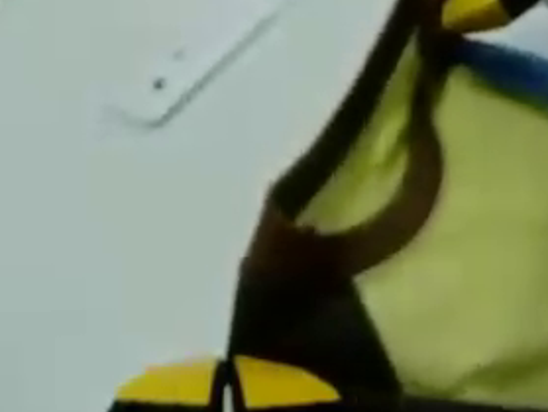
> Measure the yellow garment at (543, 252) to the short white bar at (199, 67), straight line. A rough figure will do. Write numbers in words.
twenty-three centimetres
> Measure point (246, 48) to point (201, 197), straight line. A rough figure will do. Write numbers in words.
thirteen centimetres
> Measure point (142, 297) to point (195, 130), straight line. A rough figure will do. Write numbers in words.
ten centimetres
> Measure point (364, 126) to point (446, 59), straight line. A rough figure will do. Write numbers in words.
seven centimetres
> Order the yellow garment at (543, 252) and the short white bar at (199, 67) by distance to the camera: which is closest?
the yellow garment
> Which is the more faraway one, point (201, 197) or point (537, 281)?
point (201, 197)
> how far away is point (246, 48) from the camera in this shot
A rough figure will do. Write numbers in words.
twenty-seven centimetres
